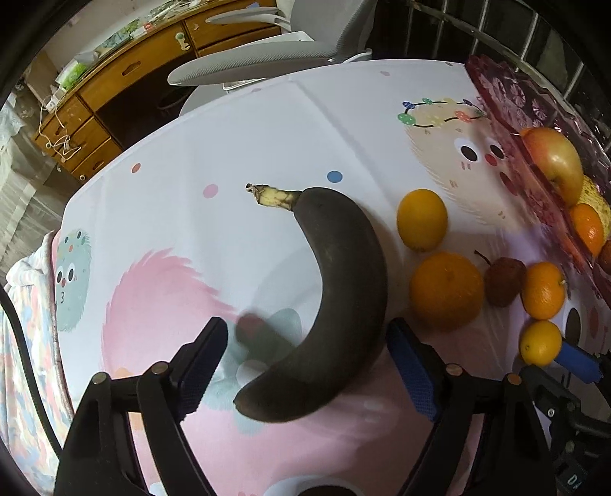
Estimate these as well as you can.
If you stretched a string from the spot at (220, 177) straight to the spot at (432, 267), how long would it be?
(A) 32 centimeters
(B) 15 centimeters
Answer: (B)
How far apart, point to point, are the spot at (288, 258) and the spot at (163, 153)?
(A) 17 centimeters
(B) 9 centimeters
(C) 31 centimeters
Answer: (A)
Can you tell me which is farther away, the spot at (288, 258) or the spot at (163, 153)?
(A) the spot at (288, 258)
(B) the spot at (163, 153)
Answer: (B)
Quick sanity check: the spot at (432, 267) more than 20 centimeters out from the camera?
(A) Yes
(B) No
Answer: (B)
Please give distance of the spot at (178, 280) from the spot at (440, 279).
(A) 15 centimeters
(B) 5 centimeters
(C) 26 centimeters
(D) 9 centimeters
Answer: (A)
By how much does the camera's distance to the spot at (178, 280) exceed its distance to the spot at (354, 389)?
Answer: 3 centimeters.
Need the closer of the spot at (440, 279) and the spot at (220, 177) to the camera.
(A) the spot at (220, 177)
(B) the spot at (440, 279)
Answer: (B)
